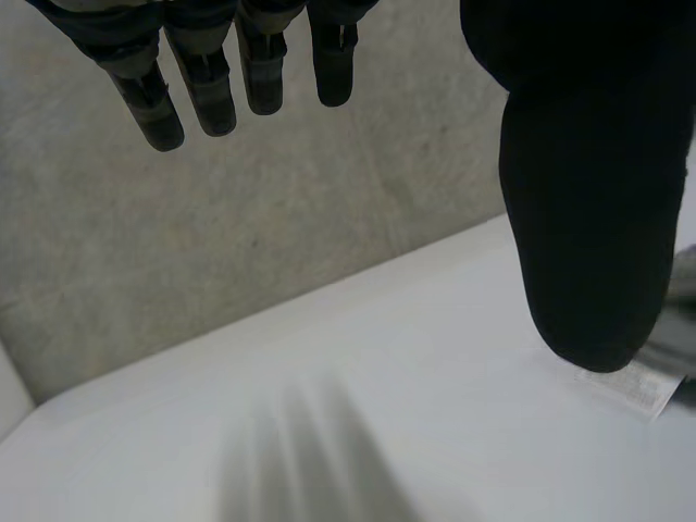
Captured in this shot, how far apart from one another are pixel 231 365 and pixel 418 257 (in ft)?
1.043

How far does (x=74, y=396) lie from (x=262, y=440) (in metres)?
0.381

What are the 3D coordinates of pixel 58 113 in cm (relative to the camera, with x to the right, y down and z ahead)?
(-37.9, -19.7, 55.1)

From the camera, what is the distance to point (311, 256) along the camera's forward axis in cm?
66.1

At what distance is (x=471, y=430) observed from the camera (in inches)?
10.50

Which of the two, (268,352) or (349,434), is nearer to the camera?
(349,434)

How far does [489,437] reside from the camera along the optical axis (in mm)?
257

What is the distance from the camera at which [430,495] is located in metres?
0.232

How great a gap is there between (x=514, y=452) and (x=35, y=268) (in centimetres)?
61.7

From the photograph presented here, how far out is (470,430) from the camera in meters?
0.267

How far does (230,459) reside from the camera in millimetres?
308

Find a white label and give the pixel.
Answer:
[625,385]

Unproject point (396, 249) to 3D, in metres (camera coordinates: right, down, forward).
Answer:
(0.077, -0.024, 0.694)

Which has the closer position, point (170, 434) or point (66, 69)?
point (170, 434)

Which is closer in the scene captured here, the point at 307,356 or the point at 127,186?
the point at 307,356

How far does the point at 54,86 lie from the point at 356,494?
1.993ft

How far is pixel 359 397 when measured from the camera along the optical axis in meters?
0.336

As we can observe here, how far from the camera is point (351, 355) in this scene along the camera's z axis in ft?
1.332
